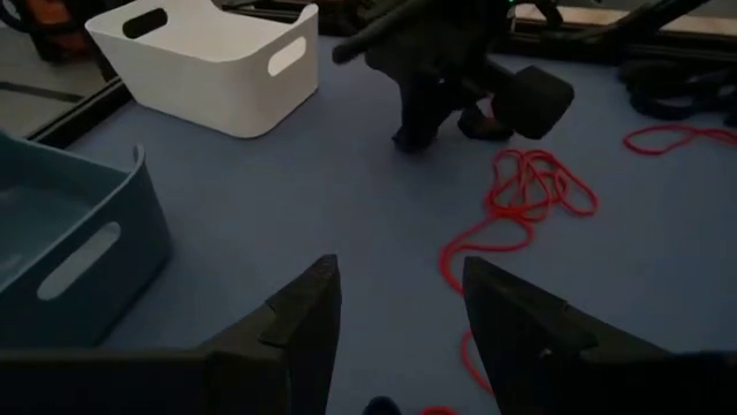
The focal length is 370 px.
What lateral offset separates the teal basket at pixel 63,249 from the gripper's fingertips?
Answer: 155 mm left
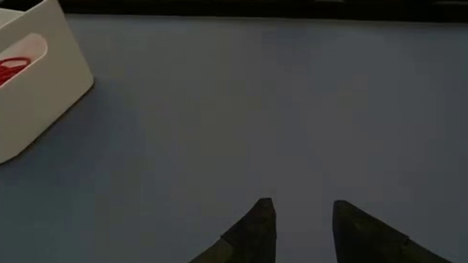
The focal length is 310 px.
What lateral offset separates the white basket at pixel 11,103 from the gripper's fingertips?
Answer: 207 mm left
